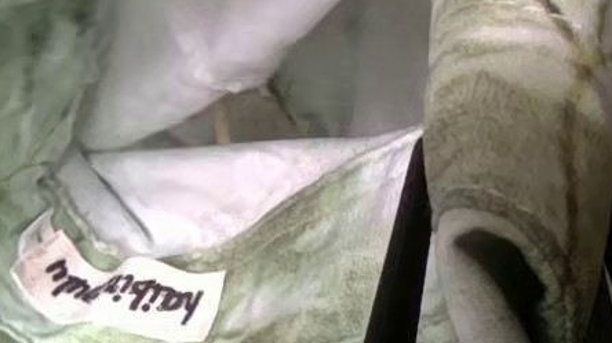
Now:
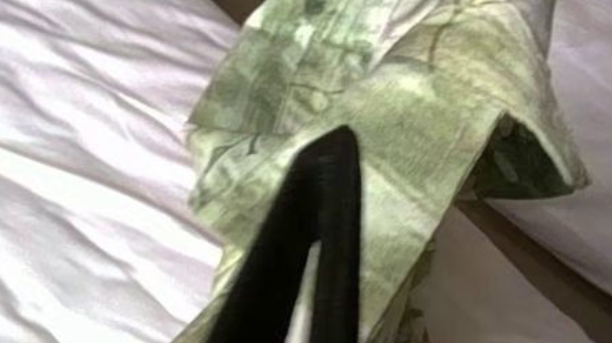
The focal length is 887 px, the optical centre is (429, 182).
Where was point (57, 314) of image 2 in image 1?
out of view
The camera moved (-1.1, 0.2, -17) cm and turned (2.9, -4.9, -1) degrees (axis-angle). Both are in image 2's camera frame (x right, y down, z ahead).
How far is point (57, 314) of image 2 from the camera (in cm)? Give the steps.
In image 1: out of view, so can't triangulate
Estimated depth ≈ 53.5 cm
